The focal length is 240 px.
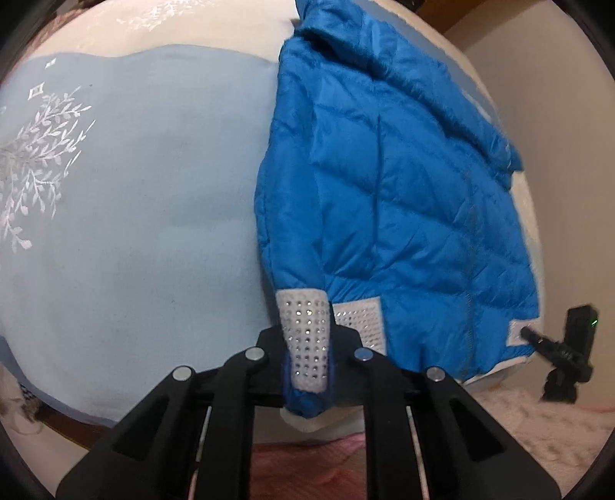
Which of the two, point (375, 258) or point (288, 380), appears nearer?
point (288, 380)

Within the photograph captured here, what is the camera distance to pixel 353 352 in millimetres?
78

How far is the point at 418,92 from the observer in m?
0.212

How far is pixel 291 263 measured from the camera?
9.4 cm

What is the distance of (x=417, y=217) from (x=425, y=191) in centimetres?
2.4

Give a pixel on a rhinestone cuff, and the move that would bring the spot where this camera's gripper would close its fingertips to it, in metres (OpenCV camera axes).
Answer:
(308, 339), offset (0.001, -0.002, -0.046)

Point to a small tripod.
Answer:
[564, 358]

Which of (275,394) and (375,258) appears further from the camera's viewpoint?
(375,258)

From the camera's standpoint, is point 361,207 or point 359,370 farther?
point 361,207

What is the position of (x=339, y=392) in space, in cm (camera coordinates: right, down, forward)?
(1.0, 4.4, 6.4)

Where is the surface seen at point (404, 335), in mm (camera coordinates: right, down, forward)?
(61, 53, 132)

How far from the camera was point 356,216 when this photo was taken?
5.44 inches

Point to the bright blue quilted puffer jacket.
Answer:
(388, 185)

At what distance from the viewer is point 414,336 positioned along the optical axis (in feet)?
0.442

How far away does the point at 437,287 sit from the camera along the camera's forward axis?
155 millimetres

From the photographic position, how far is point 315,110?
0.482 ft

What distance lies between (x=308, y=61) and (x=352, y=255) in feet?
0.576

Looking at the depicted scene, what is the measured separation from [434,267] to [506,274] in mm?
134

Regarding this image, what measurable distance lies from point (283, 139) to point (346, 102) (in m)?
0.083

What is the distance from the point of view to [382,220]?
0.147 metres
